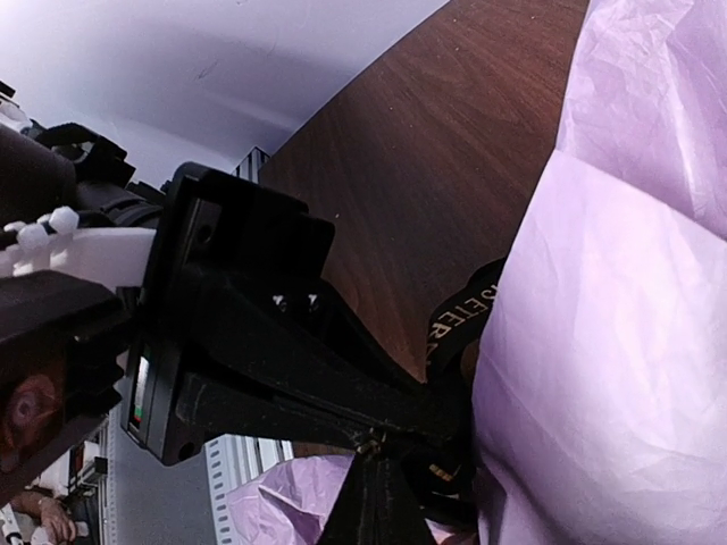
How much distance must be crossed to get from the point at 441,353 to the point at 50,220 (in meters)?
0.125

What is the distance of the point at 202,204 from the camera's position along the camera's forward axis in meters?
0.106

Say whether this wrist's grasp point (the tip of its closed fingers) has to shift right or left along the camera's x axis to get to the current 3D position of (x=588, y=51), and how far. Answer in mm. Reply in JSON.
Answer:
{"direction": "right", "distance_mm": 66}

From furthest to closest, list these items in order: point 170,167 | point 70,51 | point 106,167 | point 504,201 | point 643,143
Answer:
point 170,167 → point 70,51 → point 504,201 → point 106,167 → point 643,143

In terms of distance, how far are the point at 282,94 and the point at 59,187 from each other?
440mm

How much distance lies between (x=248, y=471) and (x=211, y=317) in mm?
261

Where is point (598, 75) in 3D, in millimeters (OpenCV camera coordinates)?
(68, -58, 91)

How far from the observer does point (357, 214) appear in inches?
13.27

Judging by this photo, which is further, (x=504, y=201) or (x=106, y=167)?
(x=504, y=201)

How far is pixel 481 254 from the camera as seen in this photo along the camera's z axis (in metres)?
0.240

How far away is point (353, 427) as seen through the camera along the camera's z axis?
99 mm

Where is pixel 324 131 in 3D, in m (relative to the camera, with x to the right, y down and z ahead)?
(-0.054, -0.167, 0.441)

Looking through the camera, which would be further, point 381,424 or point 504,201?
point 504,201

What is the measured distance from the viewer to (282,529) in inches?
6.11

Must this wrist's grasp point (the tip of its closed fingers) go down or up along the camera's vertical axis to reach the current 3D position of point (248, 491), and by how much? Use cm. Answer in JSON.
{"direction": "down", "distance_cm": 6.5}

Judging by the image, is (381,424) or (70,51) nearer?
(381,424)

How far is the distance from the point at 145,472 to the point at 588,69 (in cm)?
58.9

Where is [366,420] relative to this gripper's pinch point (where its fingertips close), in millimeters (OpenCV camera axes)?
(-2, -14, 6)

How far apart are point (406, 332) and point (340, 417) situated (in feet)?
0.516

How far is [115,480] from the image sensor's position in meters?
0.475

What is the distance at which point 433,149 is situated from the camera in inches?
12.11

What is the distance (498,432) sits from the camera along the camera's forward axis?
0.325 ft

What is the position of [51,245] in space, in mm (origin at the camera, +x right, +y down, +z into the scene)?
(-75, -6, 70)

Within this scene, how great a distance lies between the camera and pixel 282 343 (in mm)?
96

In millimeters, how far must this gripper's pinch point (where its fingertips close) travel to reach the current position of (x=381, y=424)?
15

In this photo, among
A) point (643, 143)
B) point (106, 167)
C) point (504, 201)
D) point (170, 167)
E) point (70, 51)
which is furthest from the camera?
point (170, 167)

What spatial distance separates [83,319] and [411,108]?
1.136ft
